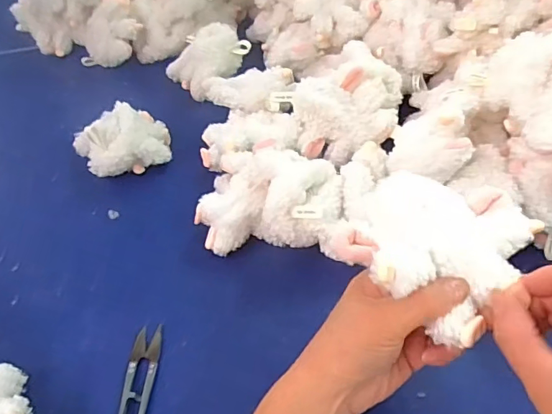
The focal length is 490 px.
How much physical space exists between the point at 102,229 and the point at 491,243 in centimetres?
38.7

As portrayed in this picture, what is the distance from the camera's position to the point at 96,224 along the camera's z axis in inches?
20.79

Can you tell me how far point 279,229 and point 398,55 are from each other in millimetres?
306

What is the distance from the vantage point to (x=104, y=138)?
0.541 metres

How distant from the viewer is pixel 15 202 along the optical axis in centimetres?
55.0

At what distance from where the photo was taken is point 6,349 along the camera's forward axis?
0.431 metres

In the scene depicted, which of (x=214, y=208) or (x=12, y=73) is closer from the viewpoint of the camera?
(x=214, y=208)

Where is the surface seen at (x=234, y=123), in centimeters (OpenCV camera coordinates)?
(-4.8, -9.8, 57.2)

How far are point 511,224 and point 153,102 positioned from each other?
48.5 centimetres

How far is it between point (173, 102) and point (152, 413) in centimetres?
40.5

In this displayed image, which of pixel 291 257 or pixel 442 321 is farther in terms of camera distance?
pixel 291 257

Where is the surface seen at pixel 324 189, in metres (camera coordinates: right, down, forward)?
(0.046, -0.016, 0.465)

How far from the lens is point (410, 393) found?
391 mm

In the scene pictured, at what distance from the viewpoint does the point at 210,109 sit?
641 mm

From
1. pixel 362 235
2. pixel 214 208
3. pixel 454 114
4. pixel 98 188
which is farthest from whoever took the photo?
pixel 98 188

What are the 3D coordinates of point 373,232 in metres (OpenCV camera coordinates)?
(0.066, 0.018, 0.333)

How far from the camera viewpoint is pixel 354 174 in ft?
1.528

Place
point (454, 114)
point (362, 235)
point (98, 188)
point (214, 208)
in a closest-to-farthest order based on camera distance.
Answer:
point (362, 235), point (454, 114), point (214, 208), point (98, 188)

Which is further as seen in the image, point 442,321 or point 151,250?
point 151,250

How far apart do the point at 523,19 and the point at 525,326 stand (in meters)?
0.393

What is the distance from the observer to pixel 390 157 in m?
0.481

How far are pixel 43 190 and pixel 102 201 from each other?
2.98 inches

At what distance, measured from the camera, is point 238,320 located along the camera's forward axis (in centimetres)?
44.8
